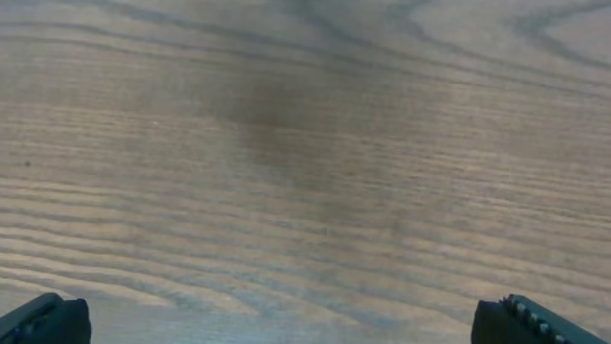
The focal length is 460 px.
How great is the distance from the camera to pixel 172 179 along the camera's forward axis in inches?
13.75

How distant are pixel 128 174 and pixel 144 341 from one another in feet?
0.403

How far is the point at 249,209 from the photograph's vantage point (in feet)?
1.137

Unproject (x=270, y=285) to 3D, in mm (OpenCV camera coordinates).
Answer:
(-26, 81, 334)

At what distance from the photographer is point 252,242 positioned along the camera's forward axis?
0.341 metres

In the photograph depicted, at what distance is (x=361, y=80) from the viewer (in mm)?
375

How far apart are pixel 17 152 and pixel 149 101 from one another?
110 millimetres

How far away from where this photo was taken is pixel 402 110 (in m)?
0.370

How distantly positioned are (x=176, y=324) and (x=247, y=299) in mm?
53

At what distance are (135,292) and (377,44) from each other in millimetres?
270

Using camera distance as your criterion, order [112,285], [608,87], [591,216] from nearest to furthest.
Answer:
[112,285], [591,216], [608,87]

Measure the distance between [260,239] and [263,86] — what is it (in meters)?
0.123

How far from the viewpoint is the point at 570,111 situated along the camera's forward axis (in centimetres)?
37.6

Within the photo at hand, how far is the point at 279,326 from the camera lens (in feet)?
1.077

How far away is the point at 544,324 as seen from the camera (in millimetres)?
85

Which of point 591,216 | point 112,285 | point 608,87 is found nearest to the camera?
point 112,285

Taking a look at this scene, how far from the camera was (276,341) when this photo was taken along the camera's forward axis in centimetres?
32.6

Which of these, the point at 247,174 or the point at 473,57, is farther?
the point at 473,57

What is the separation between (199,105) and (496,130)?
0.236 m

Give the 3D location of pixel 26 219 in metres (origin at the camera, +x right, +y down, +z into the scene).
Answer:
(-0.211, 0.036, 0.337)

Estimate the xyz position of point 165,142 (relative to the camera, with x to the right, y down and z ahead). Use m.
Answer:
(-0.110, -0.023, 0.356)

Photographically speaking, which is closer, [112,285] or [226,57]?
[112,285]

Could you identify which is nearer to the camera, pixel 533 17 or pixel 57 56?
pixel 57 56
